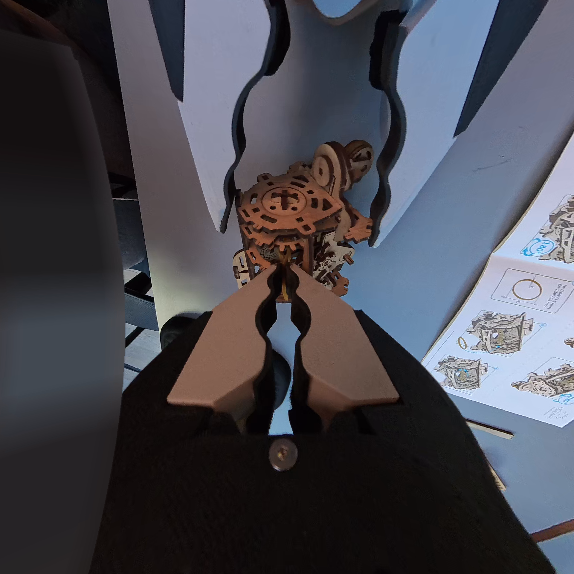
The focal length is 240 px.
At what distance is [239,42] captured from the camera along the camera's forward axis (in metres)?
0.07

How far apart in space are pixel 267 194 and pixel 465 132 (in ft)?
0.43

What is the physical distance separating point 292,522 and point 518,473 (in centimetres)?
40.9

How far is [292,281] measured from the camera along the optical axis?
12.0cm

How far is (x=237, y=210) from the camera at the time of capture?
12.6 cm

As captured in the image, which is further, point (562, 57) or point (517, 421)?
point (517, 421)

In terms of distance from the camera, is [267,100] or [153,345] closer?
[267,100]

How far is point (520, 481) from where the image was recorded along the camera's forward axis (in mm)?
292

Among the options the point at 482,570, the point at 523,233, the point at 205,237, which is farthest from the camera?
the point at 205,237

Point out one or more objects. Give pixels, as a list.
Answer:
- thin yellow rubber band (284, 287)

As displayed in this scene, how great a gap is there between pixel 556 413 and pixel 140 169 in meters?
0.46

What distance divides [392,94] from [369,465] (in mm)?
110

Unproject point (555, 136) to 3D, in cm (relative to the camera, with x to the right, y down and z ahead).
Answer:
(15.6, -8.7, 14.0)

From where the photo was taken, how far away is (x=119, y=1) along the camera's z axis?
0.16 metres

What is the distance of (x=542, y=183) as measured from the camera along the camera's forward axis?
15.2 centimetres

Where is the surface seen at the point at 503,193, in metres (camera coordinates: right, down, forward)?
(0.143, -0.062, 0.159)

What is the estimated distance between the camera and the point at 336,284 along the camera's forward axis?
0.18 meters

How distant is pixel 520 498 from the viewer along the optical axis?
0.31 metres
